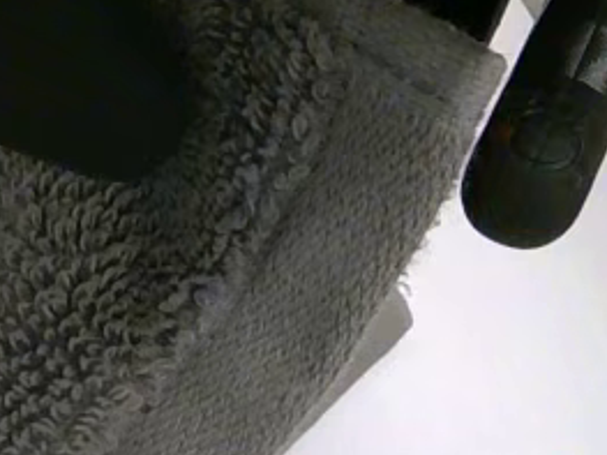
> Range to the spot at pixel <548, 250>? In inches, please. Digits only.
17.8
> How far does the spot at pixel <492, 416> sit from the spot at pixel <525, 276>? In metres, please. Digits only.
0.094
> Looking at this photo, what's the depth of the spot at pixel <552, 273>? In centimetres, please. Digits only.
44.3
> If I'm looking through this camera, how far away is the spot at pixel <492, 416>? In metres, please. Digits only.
0.342
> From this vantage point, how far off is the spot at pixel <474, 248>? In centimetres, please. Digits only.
39.1
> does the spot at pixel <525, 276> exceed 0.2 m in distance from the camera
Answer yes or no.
Yes
